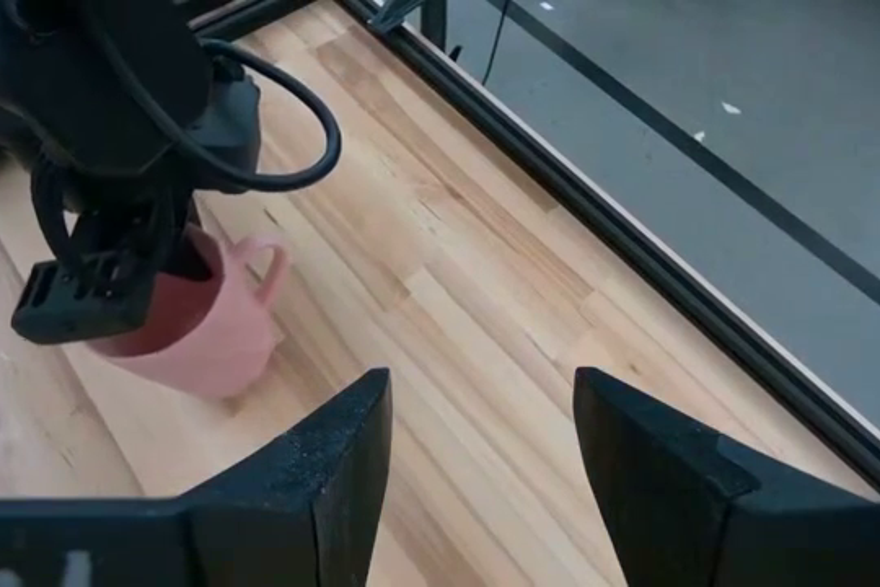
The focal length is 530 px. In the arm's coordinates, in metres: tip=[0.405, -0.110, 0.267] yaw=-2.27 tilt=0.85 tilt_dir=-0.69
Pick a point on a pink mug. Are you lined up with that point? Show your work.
Pink mug: pixel (201, 326)
Going straight down, the gripper lands at: (456, 519)
Offset right in the image ≈ -0.138 m
Offset up in the image ≈ 0.082 m
Image right, in the arm's axes = (cos(yaw), sin(yaw)) = (cos(-2.27), sin(-2.27)) = (-0.644, -0.765)
Image up, in the arm's axes = (-sin(yaw), cos(yaw)) = (0.765, -0.644)
Move = offset right * image right + offset up * image up = -0.138 * (-0.644, -0.765) + 0.082 * (0.765, -0.644) = (0.152, 0.053) m
Target = tip + move = (0.405, -0.110) + (0.152, 0.053) = (0.557, -0.057) m
Distance to move = sqrt(0.152^2 + 0.053^2) = 0.161 m
Lined up (within 0.02 m)? 0.161 >= 0.02, so no
